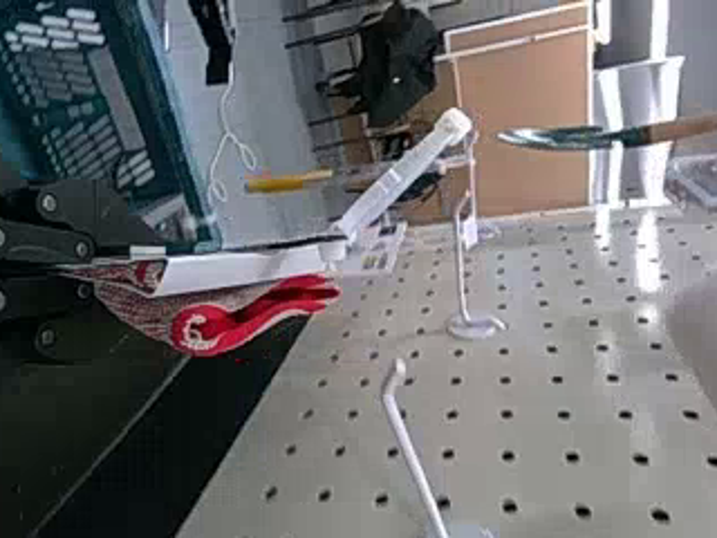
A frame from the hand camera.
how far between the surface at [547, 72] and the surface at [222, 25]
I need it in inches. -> 127.5
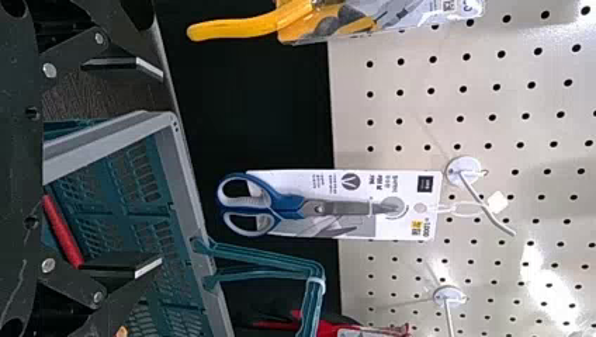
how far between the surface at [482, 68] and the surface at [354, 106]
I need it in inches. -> 4.7
